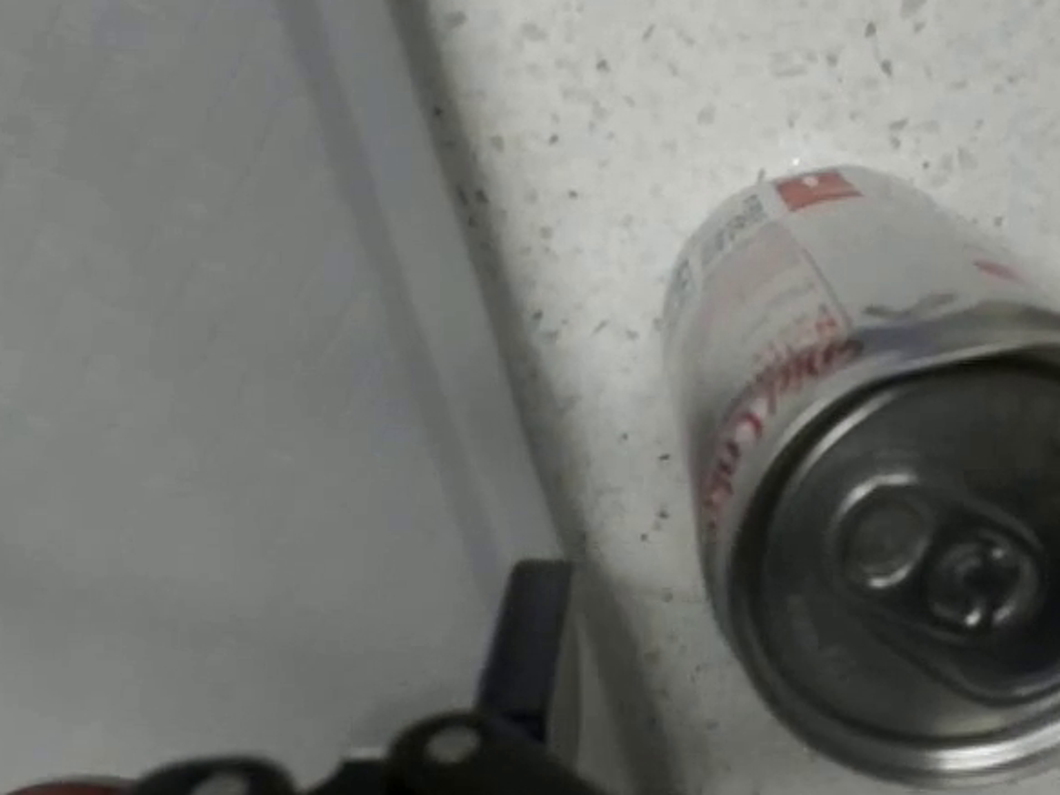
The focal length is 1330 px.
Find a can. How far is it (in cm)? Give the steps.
Position in the image: (959, 519)
Edges: (751, 678), (1052, 306)
Size in the image = sqrt((1052 - 751)^2 + (678 - 306)^2) = 479 px
Actual size: about 5.1 cm
Distance from the camera = focal length * actual size / size in the image = 1330 * 5.1 / 479 = 14.2 cm
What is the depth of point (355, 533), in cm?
24.6
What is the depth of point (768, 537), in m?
0.14
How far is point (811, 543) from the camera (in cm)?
14.0
